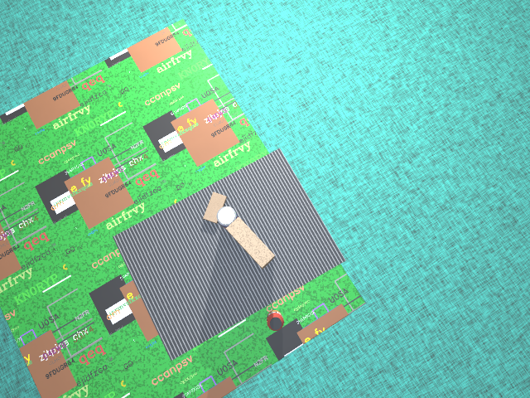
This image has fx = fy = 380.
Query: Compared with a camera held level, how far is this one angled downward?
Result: 79°
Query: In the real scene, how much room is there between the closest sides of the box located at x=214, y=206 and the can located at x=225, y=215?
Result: 0.4 inches
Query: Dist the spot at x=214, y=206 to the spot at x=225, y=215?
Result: 5.3 inches
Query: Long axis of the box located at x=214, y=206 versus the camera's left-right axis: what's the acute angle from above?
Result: 71°
